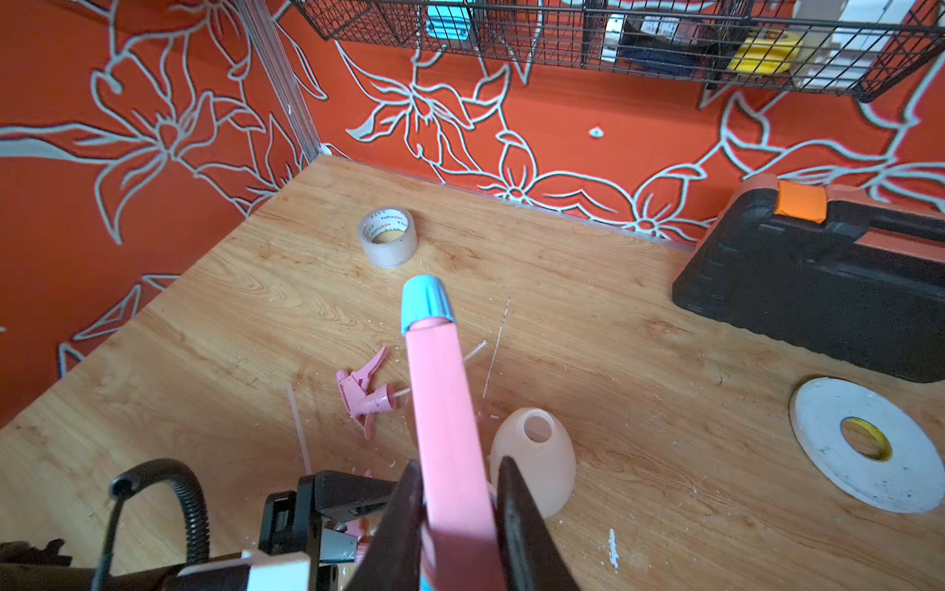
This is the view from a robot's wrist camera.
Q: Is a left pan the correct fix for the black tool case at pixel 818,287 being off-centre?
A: no
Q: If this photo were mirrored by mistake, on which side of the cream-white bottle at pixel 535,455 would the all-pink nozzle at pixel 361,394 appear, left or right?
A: right
